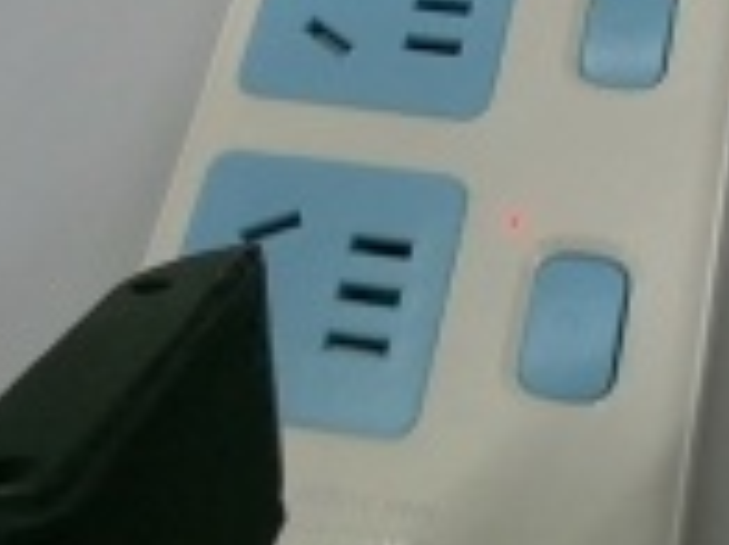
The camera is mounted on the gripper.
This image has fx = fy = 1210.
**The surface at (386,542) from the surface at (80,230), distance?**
8.2 cm.

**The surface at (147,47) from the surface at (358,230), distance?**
7.2 cm.

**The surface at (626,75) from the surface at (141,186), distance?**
8.1 cm.

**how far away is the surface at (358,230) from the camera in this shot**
15.2 cm.

